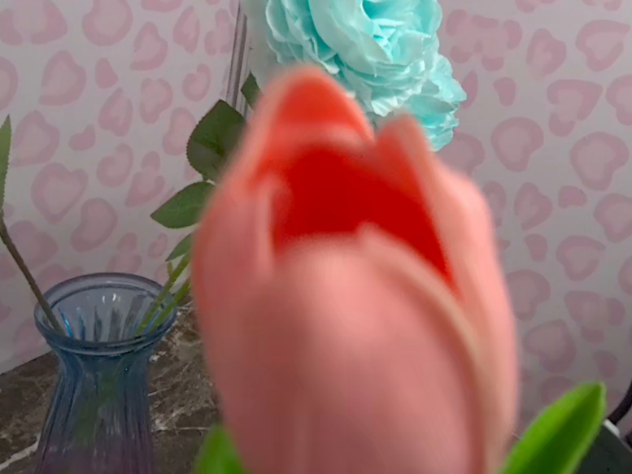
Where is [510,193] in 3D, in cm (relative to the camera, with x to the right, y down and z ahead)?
(27.7, -5.9, 74.4)

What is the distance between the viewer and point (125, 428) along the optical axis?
1.577ft

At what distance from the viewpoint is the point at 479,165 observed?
0.758 meters

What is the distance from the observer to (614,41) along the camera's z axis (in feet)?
2.059

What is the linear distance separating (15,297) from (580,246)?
2.400 ft

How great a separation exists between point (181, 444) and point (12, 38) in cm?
45.8

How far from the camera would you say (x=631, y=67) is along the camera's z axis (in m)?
0.625

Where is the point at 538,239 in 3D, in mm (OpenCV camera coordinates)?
(313, 2, 739)

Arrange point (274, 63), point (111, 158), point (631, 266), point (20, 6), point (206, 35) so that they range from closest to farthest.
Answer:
point (274, 63)
point (20, 6)
point (631, 266)
point (111, 158)
point (206, 35)

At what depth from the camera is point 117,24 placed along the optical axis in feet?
2.346

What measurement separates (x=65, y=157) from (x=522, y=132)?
0.599m

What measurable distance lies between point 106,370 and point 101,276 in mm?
86

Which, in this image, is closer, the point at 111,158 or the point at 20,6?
the point at 20,6

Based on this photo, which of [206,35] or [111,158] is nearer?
[111,158]

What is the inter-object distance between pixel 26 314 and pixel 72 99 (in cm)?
26.7

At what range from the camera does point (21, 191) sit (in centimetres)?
69.9

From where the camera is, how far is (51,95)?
68.3 centimetres

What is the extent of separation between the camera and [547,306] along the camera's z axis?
75.5cm

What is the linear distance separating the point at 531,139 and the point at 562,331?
0.258 metres

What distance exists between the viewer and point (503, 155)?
737 mm

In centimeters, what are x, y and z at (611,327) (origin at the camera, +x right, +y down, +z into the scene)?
(40.2, 11.4, 71.4)

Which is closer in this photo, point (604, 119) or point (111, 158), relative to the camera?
point (604, 119)

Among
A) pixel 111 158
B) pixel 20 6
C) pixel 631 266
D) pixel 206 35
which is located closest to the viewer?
pixel 20 6
